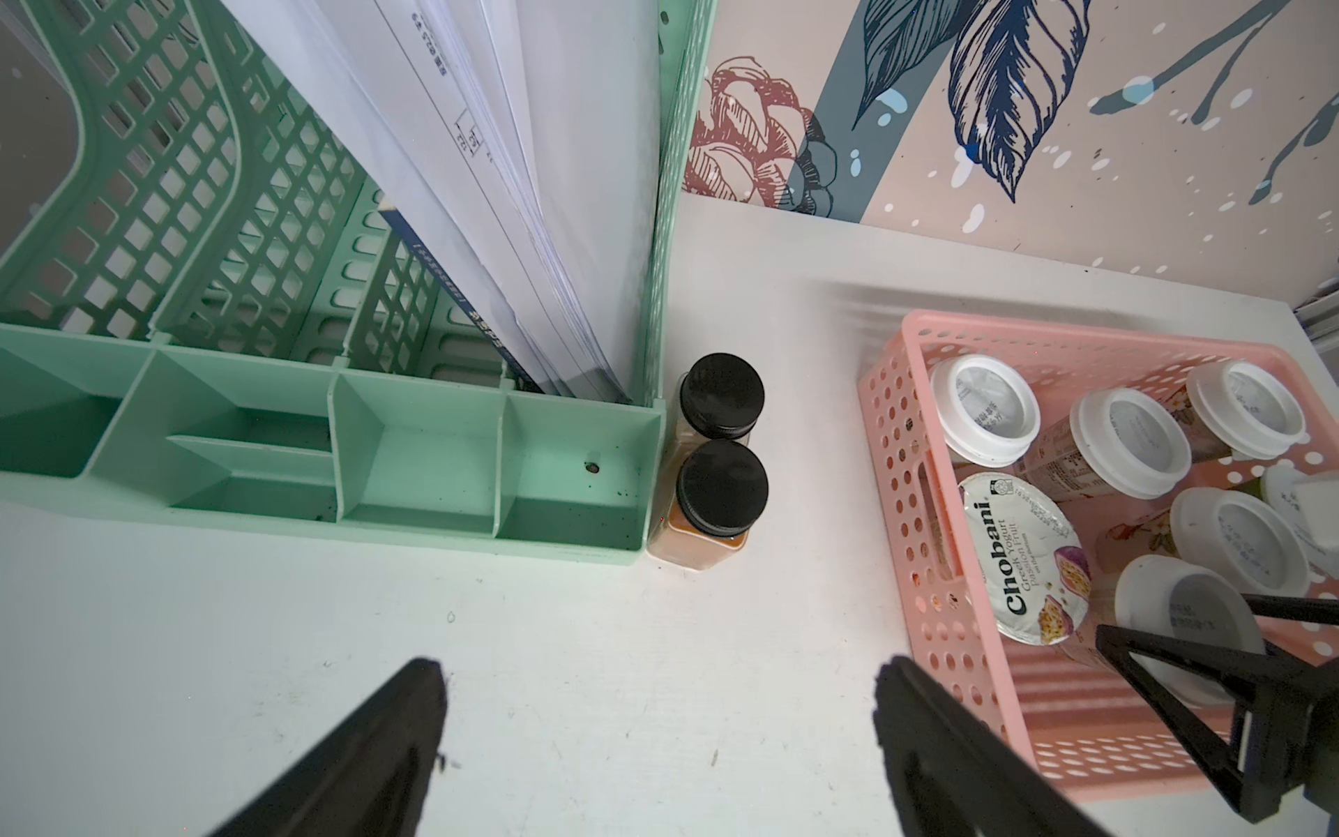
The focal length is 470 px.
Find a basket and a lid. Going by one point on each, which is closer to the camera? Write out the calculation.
Basket: pixel (1067, 713), depth ~ 30.8 cm
Lid: pixel (722, 478), depth ~ 22.3 cm
Compare the depths: 22.3 < 30.8
Closer to the camera: lid
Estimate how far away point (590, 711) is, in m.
0.266
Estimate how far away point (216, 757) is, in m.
0.233
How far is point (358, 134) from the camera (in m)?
0.145
